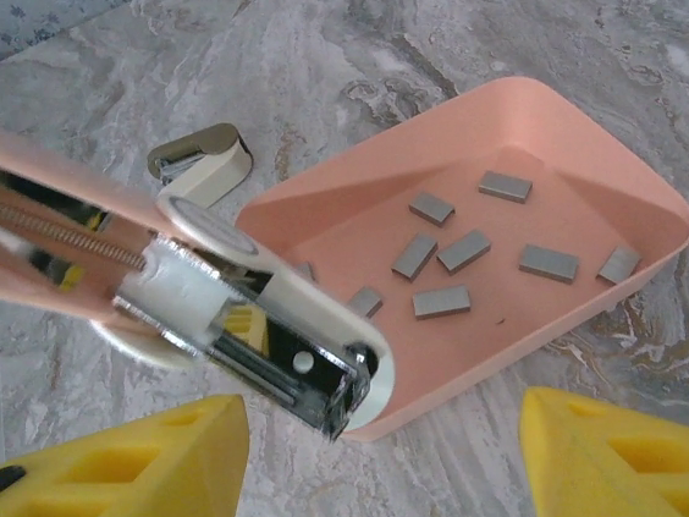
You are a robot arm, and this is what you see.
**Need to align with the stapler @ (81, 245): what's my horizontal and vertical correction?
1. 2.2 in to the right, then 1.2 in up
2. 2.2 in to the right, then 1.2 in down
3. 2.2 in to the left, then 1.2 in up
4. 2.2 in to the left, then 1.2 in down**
3

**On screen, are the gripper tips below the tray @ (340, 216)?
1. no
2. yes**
2

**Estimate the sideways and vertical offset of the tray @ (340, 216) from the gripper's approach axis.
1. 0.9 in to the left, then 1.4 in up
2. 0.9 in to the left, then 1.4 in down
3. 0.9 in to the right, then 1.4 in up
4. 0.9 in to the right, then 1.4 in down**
2

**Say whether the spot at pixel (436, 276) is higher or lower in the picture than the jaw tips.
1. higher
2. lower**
1

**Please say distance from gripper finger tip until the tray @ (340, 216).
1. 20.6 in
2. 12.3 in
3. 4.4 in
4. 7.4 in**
4

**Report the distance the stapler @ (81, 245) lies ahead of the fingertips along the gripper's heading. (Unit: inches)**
0.4 in.

